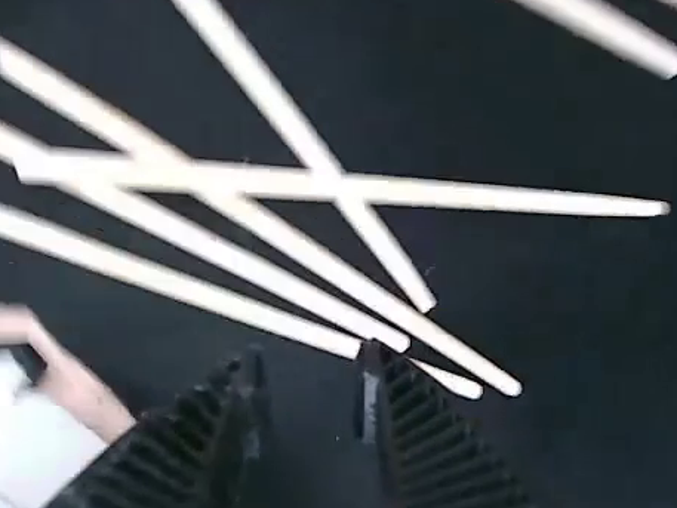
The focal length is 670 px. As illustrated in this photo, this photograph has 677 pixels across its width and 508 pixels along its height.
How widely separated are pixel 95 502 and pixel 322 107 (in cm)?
13.6

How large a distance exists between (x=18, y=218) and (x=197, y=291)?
5.7cm

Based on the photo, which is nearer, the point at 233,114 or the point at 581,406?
the point at 233,114

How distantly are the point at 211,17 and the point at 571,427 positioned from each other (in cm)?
18.7

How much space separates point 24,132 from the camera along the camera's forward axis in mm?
190

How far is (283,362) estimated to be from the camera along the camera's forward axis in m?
0.227

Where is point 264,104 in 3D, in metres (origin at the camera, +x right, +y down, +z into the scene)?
(-0.022, -0.043, 0.196)

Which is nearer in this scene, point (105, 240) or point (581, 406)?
point (105, 240)

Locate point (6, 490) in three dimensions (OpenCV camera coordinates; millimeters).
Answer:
(-110, 79, 217)

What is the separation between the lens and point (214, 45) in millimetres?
188

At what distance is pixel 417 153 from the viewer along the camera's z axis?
0.681 ft

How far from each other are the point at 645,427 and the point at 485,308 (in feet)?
0.269

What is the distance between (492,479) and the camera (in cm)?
9.8

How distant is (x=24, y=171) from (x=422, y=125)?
11.8 centimetres

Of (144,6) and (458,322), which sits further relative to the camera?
(458,322)

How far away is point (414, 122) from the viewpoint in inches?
8.05

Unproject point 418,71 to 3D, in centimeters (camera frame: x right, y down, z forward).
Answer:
(2.3, -5.3, 19.9)

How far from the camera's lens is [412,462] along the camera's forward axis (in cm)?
10.1

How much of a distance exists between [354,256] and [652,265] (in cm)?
10.0

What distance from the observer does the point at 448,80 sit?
0.201 meters

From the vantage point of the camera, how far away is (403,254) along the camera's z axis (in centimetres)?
21.8
